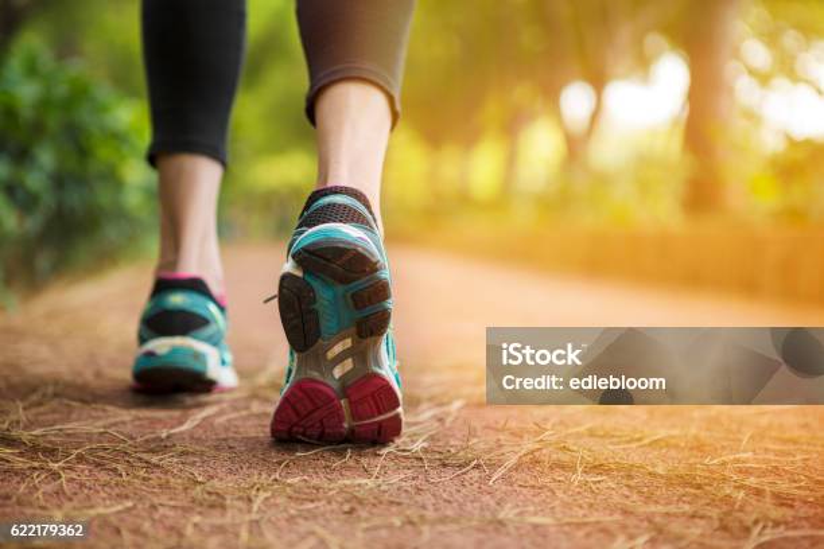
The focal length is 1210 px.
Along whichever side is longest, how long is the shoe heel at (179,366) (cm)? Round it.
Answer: Approx. 9 cm.
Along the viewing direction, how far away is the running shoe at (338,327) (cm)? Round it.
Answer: Approx. 86 cm.
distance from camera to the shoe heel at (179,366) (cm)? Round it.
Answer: Approx. 105 cm.
